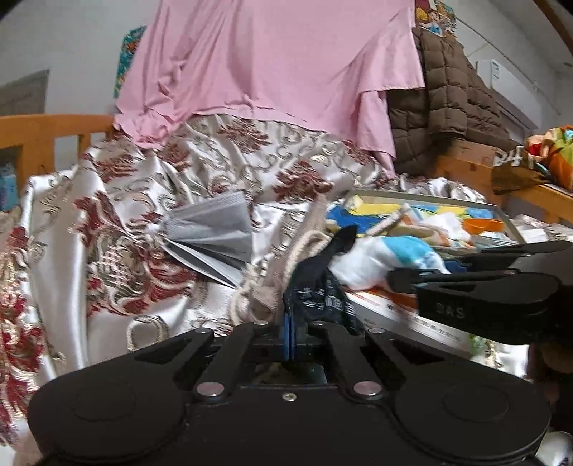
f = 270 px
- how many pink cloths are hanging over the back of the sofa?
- there is one pink cloth.
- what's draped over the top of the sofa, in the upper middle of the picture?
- a pink cloth
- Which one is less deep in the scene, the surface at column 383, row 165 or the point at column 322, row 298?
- The point at column 322, row 298
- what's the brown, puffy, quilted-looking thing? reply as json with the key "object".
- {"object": "quilted jacket or blanket"}
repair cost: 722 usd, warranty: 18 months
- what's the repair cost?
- 722 usd
